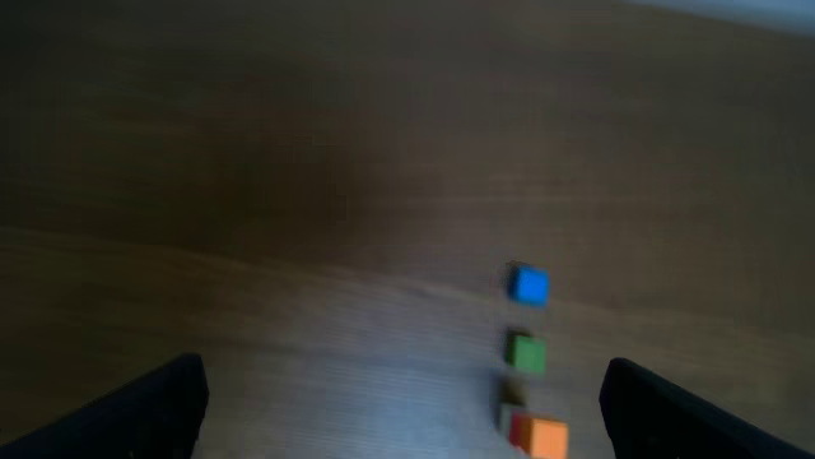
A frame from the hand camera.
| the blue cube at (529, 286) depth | 0.384 m |
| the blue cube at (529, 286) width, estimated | 0.035 m |
